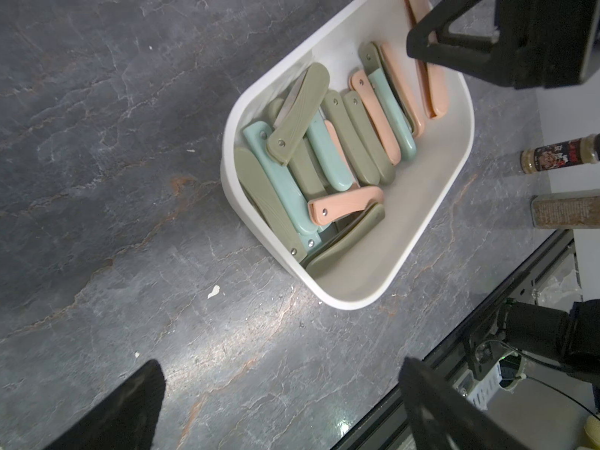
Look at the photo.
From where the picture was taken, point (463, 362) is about 36 centimetres away.
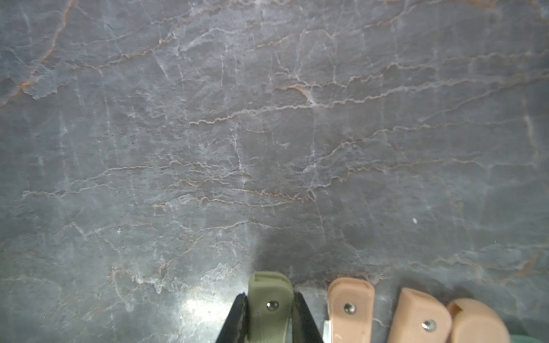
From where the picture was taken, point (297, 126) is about 10 centimetres away.
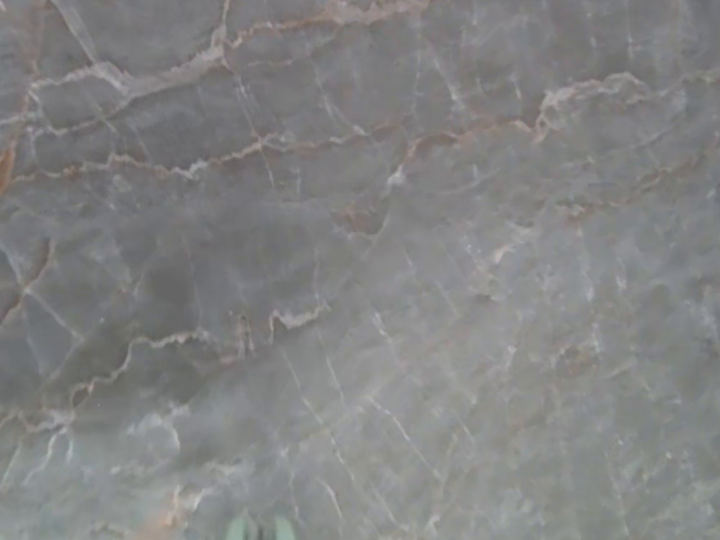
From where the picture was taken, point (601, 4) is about 17 centimetres away.
